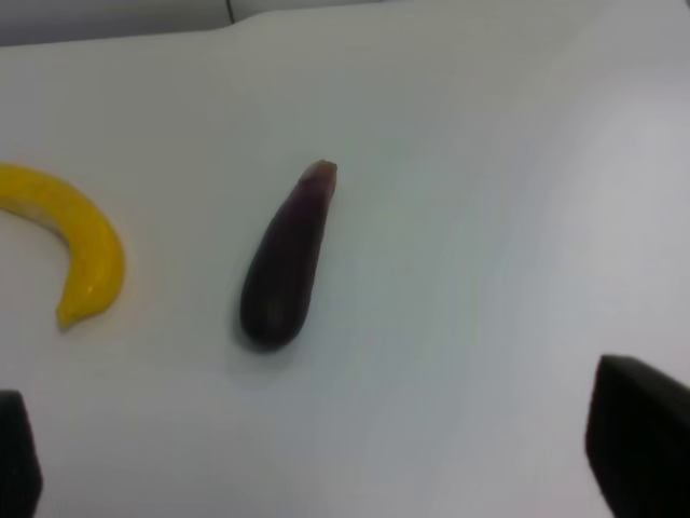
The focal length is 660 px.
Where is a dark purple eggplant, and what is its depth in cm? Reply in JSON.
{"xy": [285, 264], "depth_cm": 41.4}
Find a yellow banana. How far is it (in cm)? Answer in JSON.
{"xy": [81, 237], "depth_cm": 44.8}
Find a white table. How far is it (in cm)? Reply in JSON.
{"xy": [463, 215], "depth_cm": 47.6}
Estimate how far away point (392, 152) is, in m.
0.513
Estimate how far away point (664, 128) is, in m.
0.514
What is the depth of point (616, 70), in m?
0.555
